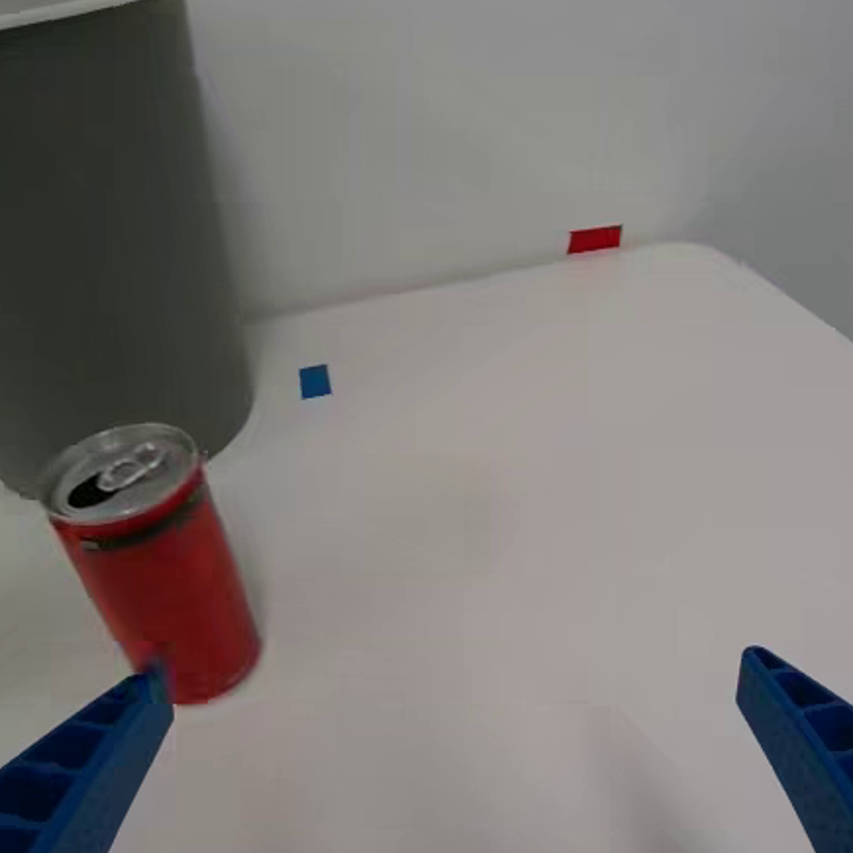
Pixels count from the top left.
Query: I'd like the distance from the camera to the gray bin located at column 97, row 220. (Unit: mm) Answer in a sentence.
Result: Along the camera's viewing axis, the gray bin located at column 97, row 220 is 336 millimeters out.
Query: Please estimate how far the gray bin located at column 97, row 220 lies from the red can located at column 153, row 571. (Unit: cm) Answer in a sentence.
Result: A string stretched from the gray bin located at column 97, row 220 to the red can located at column 153, row 571 would measure 17.0 centimeters.
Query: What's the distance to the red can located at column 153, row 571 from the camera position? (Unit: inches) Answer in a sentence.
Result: Seen from the camera, the red can located at column 153, row 571 lies at a depth of 10.3 inches.
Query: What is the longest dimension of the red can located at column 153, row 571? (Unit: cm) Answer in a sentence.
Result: Measured along its longest side, the red can located at column 153, row 571 is about 11.2 centimeters.
